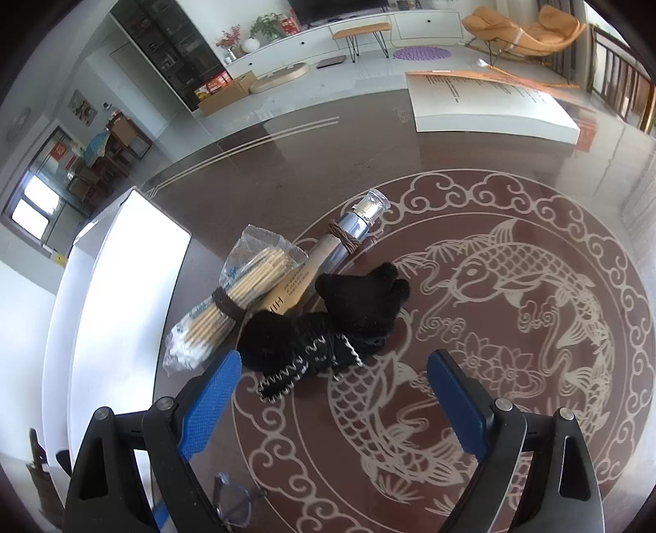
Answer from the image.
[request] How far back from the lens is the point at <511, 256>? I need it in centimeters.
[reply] Maybe 14.9 centimeters.
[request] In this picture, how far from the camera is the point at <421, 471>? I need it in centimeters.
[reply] Close to 11.6 centimeters.
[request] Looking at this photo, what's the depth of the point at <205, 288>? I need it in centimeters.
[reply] Roughly 23.5 centimeters from the viewpoint.
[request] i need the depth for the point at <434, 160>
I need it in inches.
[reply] The camera is 8.1 inches from the point at <434, 160>.
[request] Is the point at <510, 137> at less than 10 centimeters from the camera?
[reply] No
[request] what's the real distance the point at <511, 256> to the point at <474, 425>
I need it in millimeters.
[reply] About 136 millimeters.
